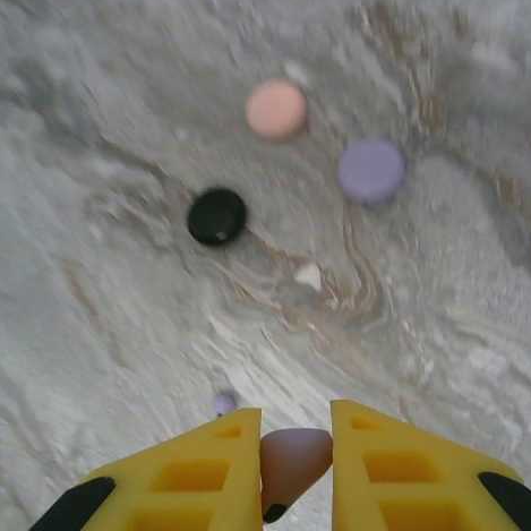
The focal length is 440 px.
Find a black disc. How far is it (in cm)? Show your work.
Position in the image: (217, 214)
Endpoints: (187, 216), (246, 216)
Span in pixels = 246 − 187 = 59 px
Physical span ≈ 4.8 cm
Distance = focal length × physical span ÷ span in pixels = 440 × 4.8 ÷ 59 = 35.8 cm
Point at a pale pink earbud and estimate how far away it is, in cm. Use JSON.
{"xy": [294, 456], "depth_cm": 9.3}
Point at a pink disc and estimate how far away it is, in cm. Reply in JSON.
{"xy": [275, 108], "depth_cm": 35.5}
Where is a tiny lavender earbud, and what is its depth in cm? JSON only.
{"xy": [223, 403], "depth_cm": 32.1}
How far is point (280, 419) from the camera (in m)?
0.311
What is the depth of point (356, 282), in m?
0.322
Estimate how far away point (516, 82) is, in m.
0.328
